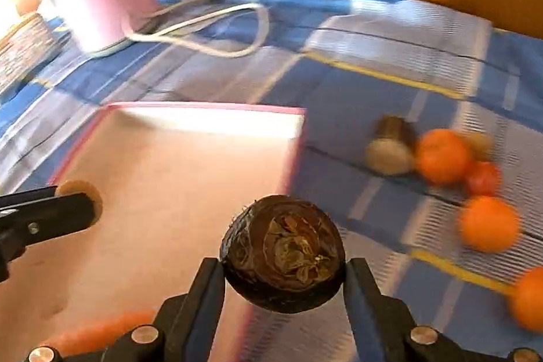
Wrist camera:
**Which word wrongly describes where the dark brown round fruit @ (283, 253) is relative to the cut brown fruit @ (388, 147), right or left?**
Right

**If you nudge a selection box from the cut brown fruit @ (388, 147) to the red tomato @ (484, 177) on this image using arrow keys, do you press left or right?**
Right

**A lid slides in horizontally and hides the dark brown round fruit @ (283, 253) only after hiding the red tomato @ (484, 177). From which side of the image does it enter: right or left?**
Right

